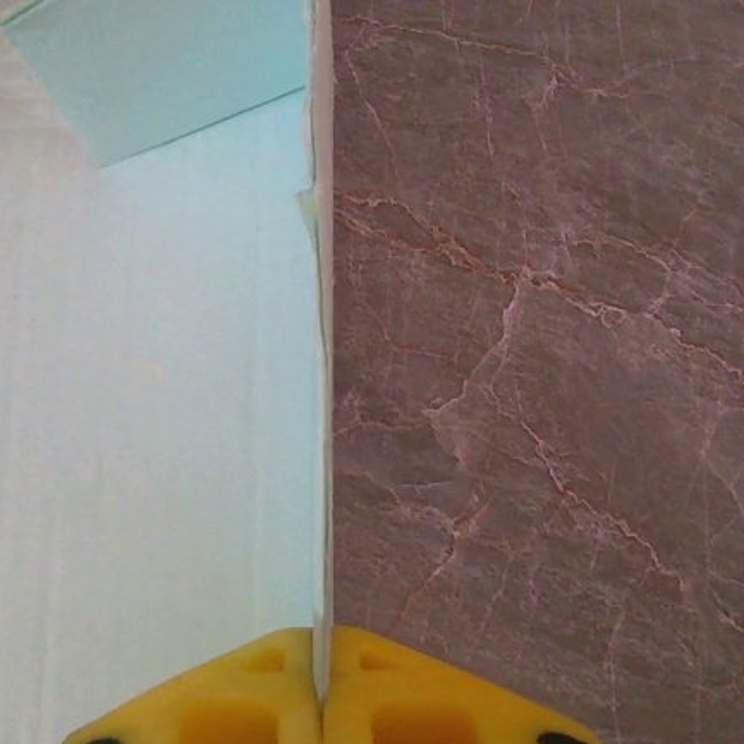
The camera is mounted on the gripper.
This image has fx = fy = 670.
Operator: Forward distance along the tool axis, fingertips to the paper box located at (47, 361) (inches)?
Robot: 2.0 in or so.
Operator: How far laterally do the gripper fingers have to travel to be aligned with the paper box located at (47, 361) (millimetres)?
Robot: 53 mm left, more or less.
